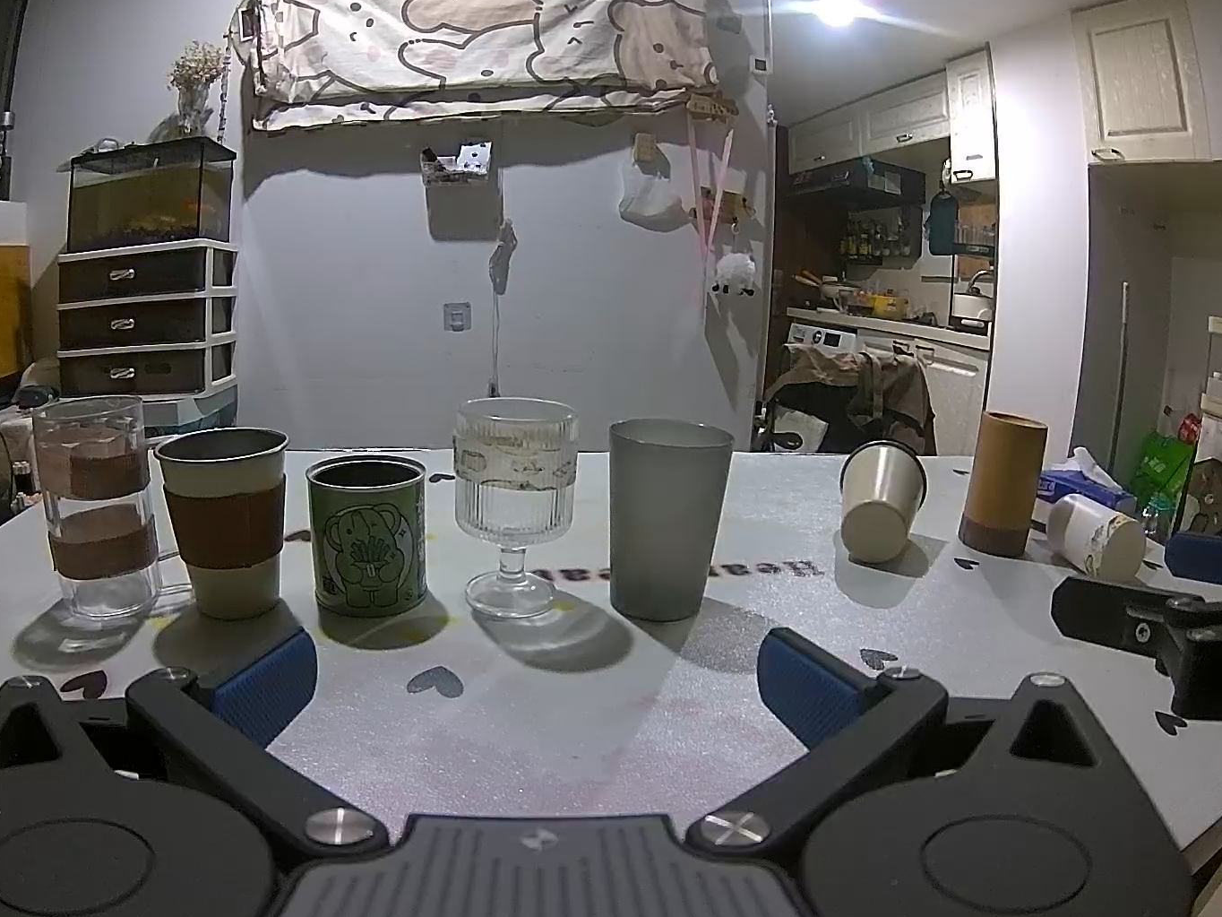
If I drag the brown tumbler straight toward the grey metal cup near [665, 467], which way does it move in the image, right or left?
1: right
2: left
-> 2
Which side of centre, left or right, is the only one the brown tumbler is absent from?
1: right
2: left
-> 2
